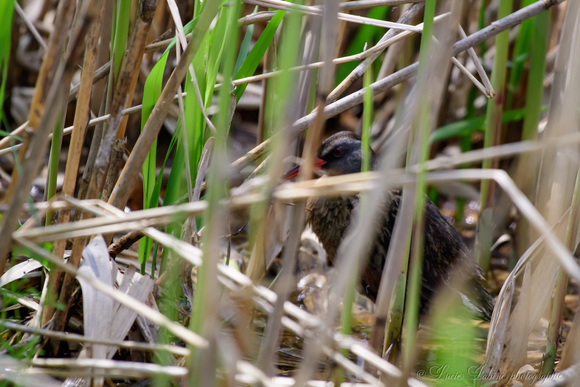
[request] Estimate depth: the virginia rail. Use meters.
[reply] ~0.780 metres.
[request] what is distance of the green grass blade near column 258, row 51 to the camera
Use meters.
[reply] ~0.648 metres.
